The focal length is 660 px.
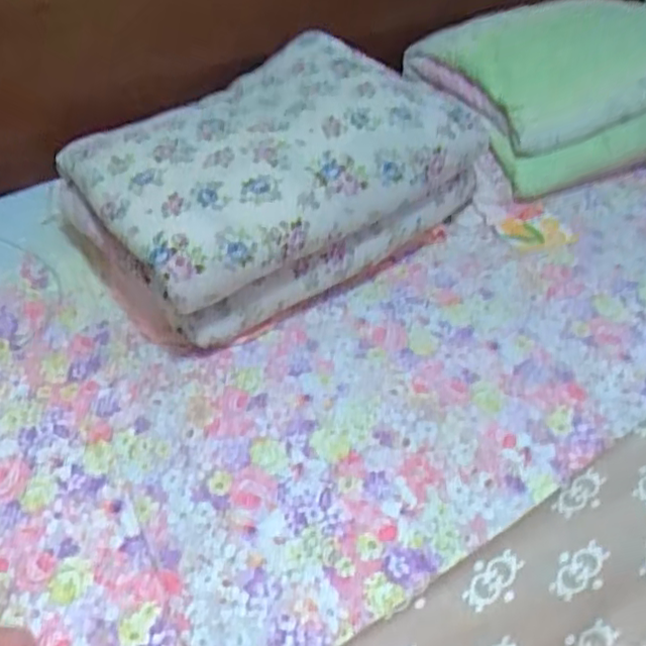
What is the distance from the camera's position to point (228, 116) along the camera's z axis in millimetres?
1103

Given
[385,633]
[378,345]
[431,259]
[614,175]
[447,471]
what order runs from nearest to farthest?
[385,633]
[447,471]
[378,345]
[431,259]
[614,175]

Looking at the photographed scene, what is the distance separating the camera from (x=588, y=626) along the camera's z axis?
0.661 metres

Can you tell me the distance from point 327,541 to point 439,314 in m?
0.444

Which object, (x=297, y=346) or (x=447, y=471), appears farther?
(x=297, y=346)

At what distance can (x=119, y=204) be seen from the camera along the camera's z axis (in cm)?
99.6

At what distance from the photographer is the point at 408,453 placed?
865 mm

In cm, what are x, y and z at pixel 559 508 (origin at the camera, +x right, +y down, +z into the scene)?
(27.5, 21.5, 77.2)

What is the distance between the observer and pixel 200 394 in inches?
37.18

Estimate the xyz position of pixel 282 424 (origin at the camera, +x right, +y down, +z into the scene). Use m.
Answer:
(-0.055, 0.137, 0.897)

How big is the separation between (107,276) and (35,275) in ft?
0.429

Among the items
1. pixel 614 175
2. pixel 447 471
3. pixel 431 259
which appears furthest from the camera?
pixel 614 175

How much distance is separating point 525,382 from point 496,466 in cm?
16.0

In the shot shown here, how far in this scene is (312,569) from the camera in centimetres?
73.1

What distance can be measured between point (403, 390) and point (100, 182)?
23.02 inches

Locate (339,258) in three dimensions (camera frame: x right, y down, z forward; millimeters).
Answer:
(27, -103, 1064)

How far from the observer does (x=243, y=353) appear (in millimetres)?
1027

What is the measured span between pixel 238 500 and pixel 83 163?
2.081 ft

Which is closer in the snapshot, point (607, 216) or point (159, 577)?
point (159, 577)

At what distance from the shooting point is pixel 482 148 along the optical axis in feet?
3.942

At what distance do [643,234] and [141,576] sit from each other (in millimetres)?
1008

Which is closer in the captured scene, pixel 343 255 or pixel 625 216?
pixel 343 255

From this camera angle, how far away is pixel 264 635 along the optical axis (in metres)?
0.680
